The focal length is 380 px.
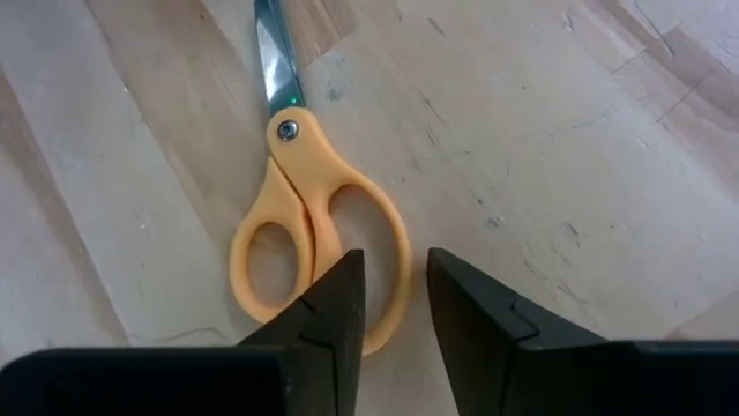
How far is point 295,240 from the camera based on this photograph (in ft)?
0.397

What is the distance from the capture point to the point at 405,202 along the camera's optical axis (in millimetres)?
118

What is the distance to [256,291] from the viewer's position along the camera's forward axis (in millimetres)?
124

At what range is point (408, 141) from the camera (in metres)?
0.121

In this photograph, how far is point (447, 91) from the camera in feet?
0.395

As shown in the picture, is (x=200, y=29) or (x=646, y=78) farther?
(x=200, y=29)

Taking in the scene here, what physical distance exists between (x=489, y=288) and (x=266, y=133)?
90 mm

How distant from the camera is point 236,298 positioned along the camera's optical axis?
120 millimetres

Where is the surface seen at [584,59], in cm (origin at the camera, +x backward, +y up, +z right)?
(-11.4, 4.5, 6.6)

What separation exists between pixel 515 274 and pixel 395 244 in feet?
0.118

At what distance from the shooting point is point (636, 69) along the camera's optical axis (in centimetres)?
11.1

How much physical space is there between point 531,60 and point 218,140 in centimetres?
10.8

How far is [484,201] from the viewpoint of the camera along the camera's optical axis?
0.114 m

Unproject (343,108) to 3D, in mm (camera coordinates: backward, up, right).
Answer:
(-127, 33, -8)

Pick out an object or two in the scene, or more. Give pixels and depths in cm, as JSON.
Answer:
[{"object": "wooden counter", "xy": [554, 173], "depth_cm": 11.1}, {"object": "flat orange-handled steel scissors", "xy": [312, 220], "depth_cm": 12.0}]

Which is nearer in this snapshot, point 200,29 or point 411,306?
point 411,306

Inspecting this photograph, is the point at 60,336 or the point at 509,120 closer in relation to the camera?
the point at 509,120

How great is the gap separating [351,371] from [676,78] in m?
0.121
